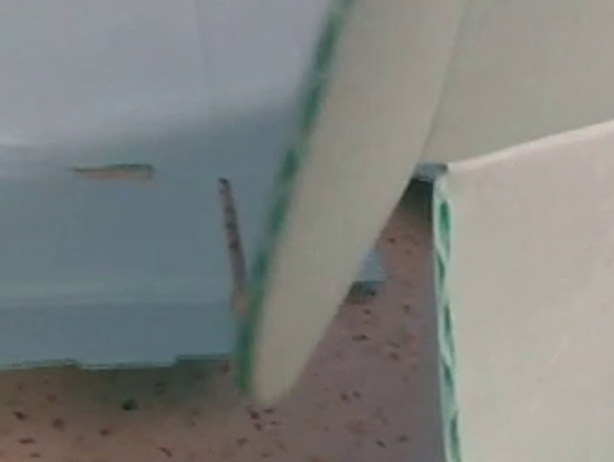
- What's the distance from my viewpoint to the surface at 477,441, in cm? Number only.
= 10.1
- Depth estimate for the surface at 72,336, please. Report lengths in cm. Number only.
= 20.8
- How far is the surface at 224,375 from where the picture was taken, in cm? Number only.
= 22.3
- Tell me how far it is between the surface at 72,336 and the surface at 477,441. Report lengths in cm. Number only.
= 12.7
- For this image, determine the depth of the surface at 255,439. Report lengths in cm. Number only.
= 21.1
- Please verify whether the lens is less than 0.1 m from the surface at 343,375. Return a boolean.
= False
